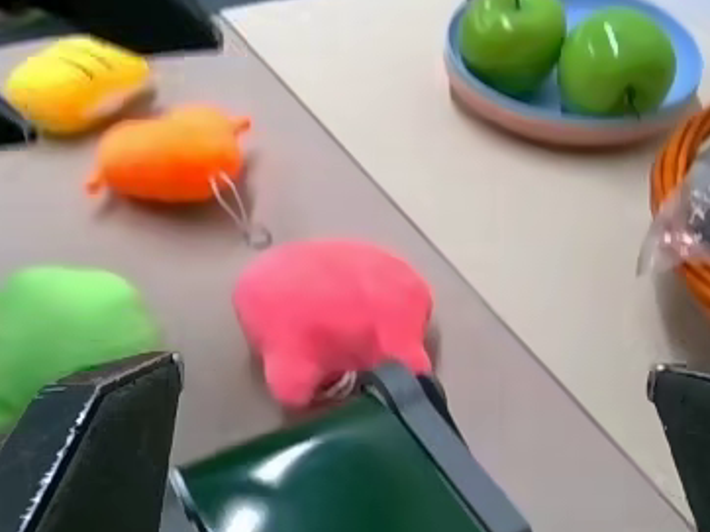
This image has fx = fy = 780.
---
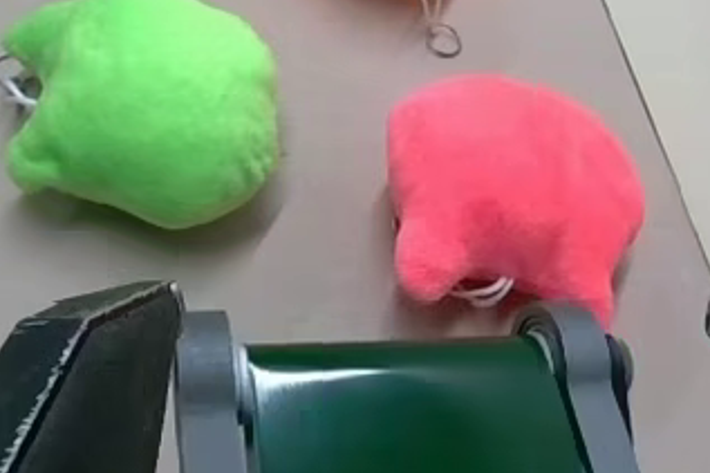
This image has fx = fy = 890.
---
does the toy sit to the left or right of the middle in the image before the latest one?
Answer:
Left.
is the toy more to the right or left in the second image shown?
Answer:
Left.
